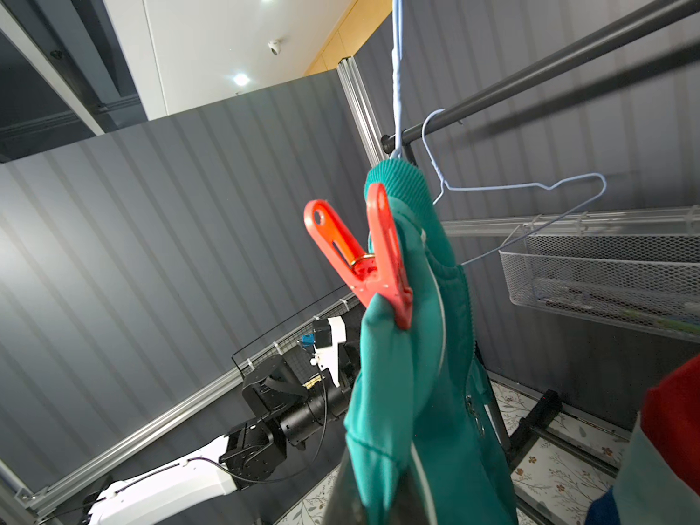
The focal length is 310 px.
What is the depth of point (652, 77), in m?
0.41
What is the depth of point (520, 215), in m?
0.66
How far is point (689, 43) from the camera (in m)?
0.37
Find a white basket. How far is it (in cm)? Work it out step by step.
Pixel: (680, 286)
Edges: (643, 330), (645, 234)
Apparent size = sqrt((645 - 643)^2 + (330 - 234)^2) = 96 px
Physical size ≈ 13.7 cm
Depth = focal length * physical size / apparent size = 310 * 13.7 / 96 = 44.2 cm
